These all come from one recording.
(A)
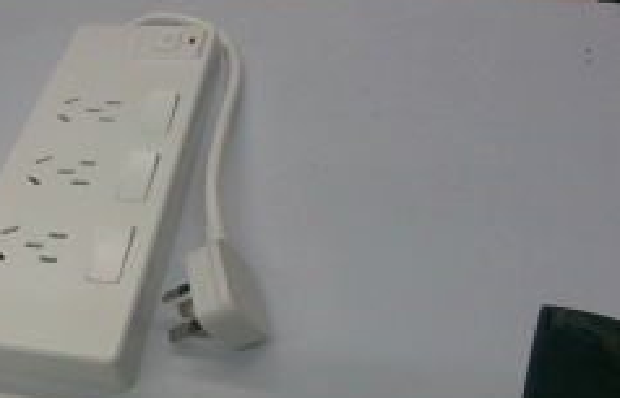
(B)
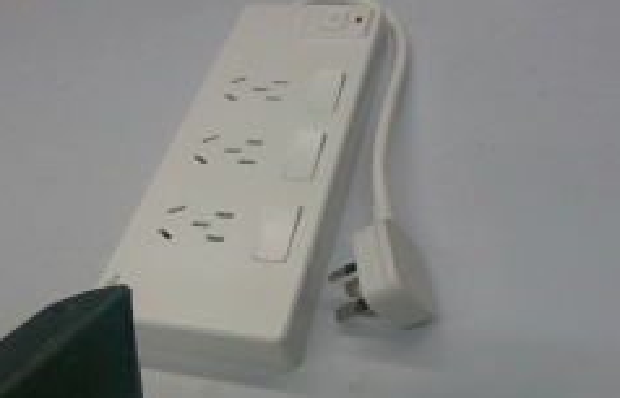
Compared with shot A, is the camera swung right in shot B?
no

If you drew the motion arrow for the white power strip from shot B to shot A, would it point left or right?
left

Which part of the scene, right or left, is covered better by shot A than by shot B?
right

